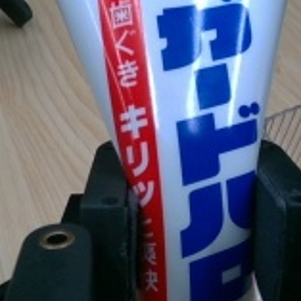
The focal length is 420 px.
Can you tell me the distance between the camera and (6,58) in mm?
363

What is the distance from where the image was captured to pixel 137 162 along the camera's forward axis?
79 millimetres

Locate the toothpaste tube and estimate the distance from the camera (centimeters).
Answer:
(179, 102), 7.5 centimeters

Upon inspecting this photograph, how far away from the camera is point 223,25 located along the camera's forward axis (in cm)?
7.3

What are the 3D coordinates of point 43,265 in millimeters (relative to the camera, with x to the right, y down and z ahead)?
(-16, 17, 61)

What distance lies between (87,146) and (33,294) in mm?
254

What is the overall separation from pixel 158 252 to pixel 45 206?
0.201 m

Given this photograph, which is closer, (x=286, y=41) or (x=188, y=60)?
(x=188, y=60)

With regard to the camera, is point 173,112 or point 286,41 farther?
point 286,41

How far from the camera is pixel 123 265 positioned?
7.4cm

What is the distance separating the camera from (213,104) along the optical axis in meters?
0.076

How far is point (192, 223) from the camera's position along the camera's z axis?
8.1 centimetres

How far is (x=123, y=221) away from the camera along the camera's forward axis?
0.236ft

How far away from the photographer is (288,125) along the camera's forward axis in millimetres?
197

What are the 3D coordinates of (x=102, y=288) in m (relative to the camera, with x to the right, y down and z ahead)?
(-0.009, 0.025, 0.075)
